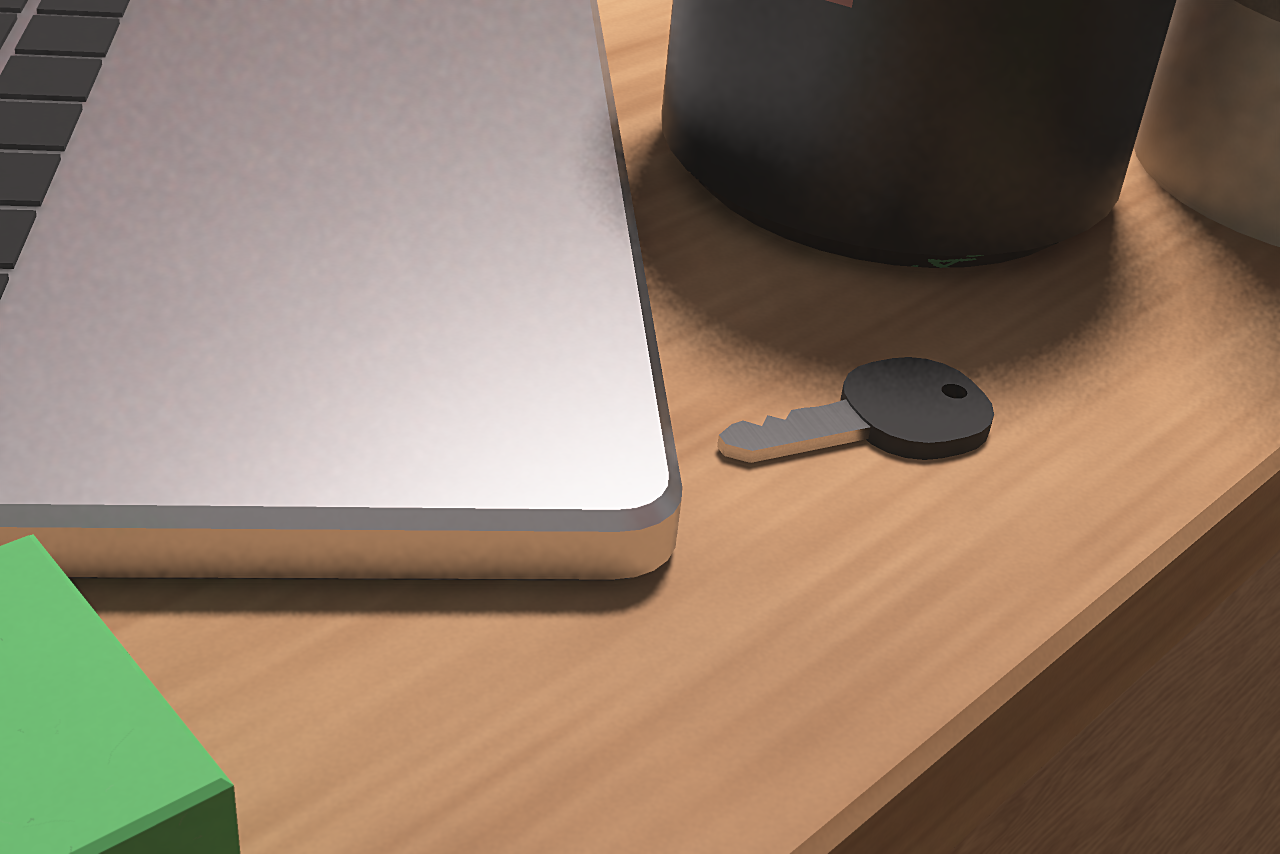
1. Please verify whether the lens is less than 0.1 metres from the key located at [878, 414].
no
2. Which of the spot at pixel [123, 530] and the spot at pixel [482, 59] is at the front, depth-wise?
spot at pixel [123, 530]
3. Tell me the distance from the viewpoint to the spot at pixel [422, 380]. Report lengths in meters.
0.223
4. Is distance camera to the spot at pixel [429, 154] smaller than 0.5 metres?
yes
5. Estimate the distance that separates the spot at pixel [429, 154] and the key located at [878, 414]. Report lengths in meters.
0.093
